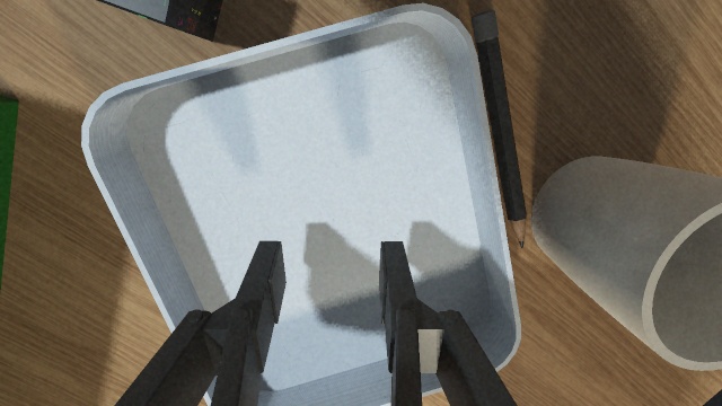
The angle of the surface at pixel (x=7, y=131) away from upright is 0 deg.
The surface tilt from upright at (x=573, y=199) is 4 deg.
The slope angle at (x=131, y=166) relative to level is 89 deg.
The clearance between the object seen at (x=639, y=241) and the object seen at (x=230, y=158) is 1.0 inches.
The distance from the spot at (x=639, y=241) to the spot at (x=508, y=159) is 2.8 inches.
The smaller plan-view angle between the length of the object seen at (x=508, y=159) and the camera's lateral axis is 74 deg.
